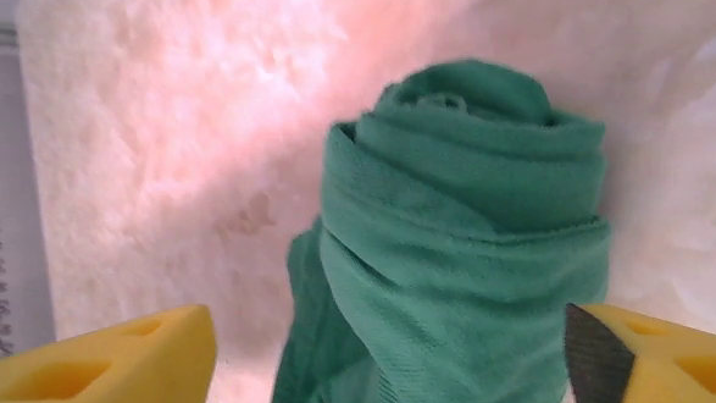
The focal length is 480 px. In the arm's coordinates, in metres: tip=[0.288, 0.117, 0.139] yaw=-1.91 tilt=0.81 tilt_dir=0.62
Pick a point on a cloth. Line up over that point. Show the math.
Cloth: pixel (451, 246)
Going straight down, the gripper lands at: (531, 262)
Error right in the image ≈ -0.018 m
Error up in the image ≈ 0.005 m
Image right, in the arm's axes = (cos(yaw), sin(yaw)) = (cos(-1.91), sin(-1.91)) = (-0.333, -0.943)
Image up, in the arm's axes = (-sin(yaw), cos(yaw)) = (0.943, -0.333)
Move = error right × image right + error up × image up = -0.018 × (-0.333, -0.943) + 0.005 × (0.943, -0.333) = (0.011, 0.015) m
Goal = tip + move = (0.288, 0.117) + (0.011, 0.015) = (0.299, 0.132) m
Distance to move = √(0.011² + 0.015²) = 0.019 m
Lined up before the move (within 0.02 m)? 0.019 < 0.02, so yes
